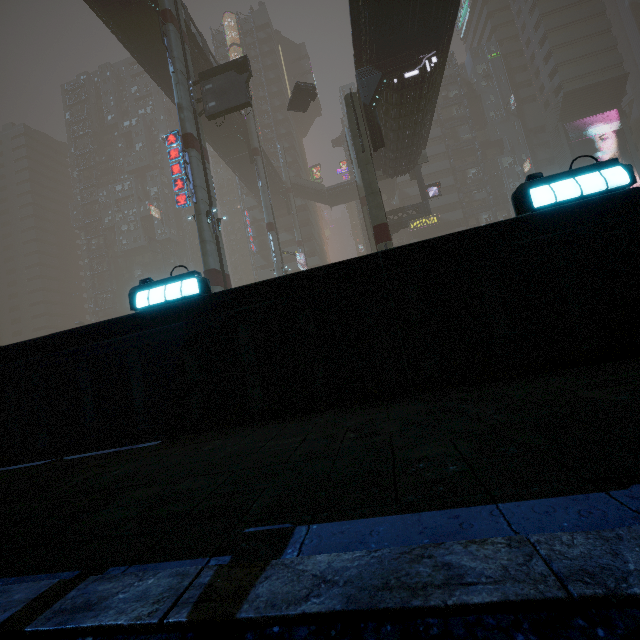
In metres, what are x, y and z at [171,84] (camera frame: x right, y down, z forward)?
(-14.41, -22.85, 31.05)

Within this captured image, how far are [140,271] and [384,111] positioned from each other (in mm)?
64102

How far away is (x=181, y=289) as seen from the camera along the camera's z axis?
16.1 feet

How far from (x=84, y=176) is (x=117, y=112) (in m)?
16.3

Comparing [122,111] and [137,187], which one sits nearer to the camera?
[137,187]

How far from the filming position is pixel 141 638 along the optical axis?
3.47 feet

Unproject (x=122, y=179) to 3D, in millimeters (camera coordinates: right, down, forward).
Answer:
(-44245, -31475, 71688)

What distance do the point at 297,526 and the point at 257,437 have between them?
2.20 metres

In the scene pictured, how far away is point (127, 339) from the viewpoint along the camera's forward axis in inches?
193

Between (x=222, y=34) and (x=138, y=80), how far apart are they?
23712mm

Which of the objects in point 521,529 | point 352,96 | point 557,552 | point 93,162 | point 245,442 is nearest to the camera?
point 557,552

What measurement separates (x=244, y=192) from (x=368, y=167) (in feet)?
168

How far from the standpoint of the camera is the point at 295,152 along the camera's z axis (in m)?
61.6

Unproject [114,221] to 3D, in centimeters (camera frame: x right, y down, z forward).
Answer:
(-4323, -2072, 6731)

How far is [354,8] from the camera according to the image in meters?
16.6

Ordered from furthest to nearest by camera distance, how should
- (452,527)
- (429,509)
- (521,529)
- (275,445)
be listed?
(275,445), (429,509), (452,527), (521,529)

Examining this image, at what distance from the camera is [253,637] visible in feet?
3.20

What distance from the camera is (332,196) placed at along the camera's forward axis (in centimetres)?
5375

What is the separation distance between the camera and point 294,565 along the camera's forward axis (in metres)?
1.21

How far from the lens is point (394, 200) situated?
58.5 meters

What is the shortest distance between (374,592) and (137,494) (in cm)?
222

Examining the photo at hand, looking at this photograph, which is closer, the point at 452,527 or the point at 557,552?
the point at 557,552

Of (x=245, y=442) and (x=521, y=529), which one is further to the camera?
(x=245, y=442)
